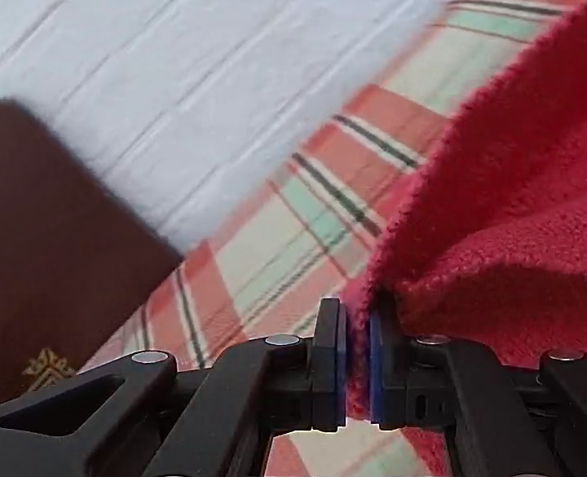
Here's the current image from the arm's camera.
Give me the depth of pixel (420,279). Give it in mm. 149 millimetres
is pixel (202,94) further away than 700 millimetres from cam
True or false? False
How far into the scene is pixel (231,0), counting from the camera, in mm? 533 millimetres
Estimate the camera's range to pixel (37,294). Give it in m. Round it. 0.57 metres
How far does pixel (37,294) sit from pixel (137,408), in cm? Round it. 54 centimetres
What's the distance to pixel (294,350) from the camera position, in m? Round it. 0.11 metres
